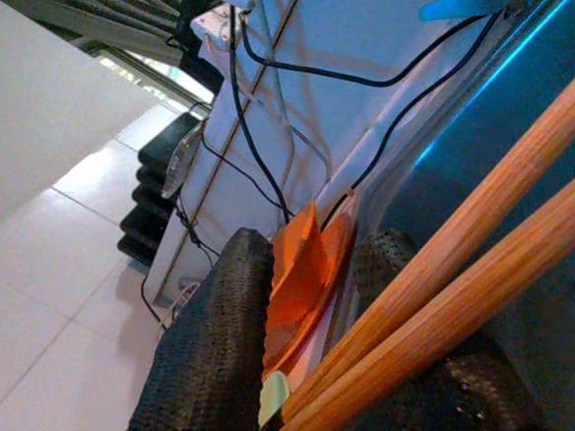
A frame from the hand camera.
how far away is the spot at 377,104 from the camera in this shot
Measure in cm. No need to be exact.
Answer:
About 50cm
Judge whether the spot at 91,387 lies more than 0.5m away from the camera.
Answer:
Yes
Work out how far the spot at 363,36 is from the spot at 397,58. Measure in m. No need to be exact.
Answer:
About 0.05m
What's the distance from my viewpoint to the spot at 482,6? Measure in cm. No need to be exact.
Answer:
About 33cm
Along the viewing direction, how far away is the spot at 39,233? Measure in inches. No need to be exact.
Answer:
About 38in
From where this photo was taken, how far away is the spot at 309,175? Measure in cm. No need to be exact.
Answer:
About 60cm
